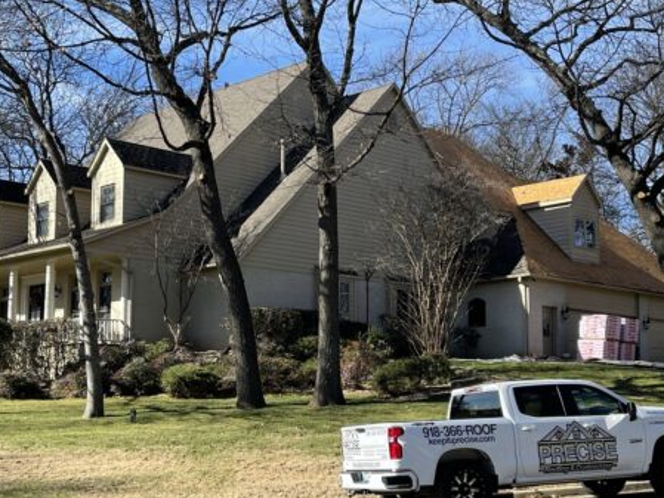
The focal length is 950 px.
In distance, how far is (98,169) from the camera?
112 feet

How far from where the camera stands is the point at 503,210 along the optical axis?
35603 mm

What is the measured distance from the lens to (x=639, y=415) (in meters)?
13.7

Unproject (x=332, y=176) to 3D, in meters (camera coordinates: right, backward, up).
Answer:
(0.00, -21.78, 1.64)

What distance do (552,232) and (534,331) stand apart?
5445 millimetres

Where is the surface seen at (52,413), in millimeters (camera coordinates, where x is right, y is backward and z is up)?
(-6516, -22051, -3826)

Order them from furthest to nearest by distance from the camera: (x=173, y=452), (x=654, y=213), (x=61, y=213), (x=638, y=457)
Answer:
(x=61, y=213)
(x=654, y=213)
(x=173, y=452)
(x=638, y=457)

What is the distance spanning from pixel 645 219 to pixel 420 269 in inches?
275

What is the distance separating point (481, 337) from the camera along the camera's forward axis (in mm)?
34010

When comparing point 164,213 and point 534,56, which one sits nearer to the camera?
point 534,56

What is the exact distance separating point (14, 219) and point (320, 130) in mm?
20996

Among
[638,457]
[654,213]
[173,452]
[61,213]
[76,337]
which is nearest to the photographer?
[638,457]

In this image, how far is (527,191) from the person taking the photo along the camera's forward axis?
37687 millimetres

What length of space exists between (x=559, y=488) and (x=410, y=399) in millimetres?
7512

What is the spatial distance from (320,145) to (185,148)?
311 centimetres

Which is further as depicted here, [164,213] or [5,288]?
[5,288]

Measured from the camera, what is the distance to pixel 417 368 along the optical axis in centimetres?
2327

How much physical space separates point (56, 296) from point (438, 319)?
16.5 m

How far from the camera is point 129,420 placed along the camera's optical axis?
20049 millimetres

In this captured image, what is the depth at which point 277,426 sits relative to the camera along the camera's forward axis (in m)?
18.9

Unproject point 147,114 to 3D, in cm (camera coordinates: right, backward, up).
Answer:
(-820, -4257, 596)

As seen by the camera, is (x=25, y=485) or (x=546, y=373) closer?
(x=25, y=485)

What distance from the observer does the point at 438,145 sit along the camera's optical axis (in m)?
37.8
